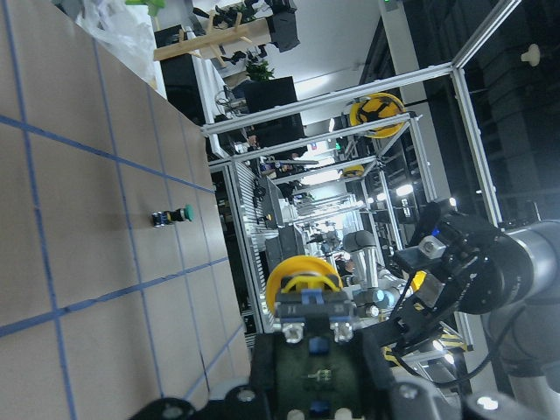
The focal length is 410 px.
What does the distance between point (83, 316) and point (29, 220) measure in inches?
5.84

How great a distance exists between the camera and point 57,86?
1.980 ft

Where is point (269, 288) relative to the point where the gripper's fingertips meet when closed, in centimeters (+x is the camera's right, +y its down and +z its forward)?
(-1.9, -1.9, 4.3)

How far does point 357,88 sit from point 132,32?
73.4cm

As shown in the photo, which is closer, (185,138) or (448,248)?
(448,248)

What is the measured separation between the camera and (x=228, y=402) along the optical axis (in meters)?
0.104

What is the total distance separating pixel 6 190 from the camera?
0.454m

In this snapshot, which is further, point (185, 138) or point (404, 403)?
point (185, 138)

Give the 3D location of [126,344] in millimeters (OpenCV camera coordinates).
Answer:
(-242, 206, 631)

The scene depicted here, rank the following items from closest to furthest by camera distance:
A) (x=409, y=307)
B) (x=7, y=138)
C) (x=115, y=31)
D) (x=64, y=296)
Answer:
(x=409, y=307), (x=7, y=138), (x=64, y=296), (x=115, y=31)

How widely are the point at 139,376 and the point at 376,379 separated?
633mm

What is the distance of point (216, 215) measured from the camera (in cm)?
139.0

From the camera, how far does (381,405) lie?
0.104 metres

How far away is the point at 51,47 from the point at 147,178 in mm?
317

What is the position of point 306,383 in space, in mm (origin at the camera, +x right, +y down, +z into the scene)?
(7, 51, 120)

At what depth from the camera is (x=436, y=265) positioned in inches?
13.41

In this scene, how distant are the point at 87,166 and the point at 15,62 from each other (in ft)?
0.569

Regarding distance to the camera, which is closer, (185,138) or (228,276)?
(185,138)

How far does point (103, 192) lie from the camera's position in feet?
2.197

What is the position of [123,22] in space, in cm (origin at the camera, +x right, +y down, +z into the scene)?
(-39.9, -47.7, 102.0)

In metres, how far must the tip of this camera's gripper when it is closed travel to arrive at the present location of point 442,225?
0.228

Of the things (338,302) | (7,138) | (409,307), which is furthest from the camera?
(7,138)

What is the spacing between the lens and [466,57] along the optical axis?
1.306 metres

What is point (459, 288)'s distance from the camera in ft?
1.176

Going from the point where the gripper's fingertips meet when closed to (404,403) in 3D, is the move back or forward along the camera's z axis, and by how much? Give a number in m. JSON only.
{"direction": "back", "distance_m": 0.059}

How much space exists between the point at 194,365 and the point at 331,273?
2.604 feet

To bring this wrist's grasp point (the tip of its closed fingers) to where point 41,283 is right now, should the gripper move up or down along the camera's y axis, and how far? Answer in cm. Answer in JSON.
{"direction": "down", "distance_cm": 2.6}
